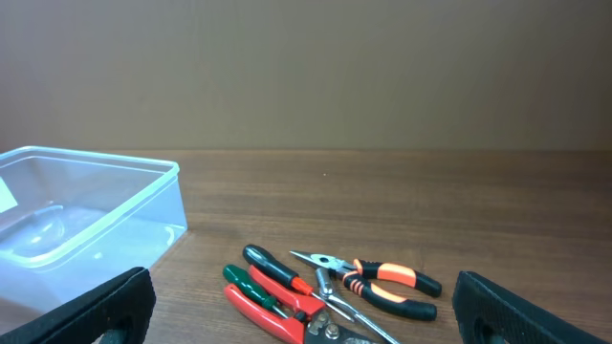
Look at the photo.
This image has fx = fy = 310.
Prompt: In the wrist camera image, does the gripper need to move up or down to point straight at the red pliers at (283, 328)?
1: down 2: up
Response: 1

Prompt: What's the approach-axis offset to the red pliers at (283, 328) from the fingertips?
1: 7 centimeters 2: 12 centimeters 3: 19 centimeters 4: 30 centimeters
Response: 2

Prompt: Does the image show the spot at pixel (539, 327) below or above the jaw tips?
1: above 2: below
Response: 2

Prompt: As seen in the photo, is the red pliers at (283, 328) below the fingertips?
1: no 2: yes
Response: 2

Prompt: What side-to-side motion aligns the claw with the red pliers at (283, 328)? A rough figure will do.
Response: left by 2 centimeters

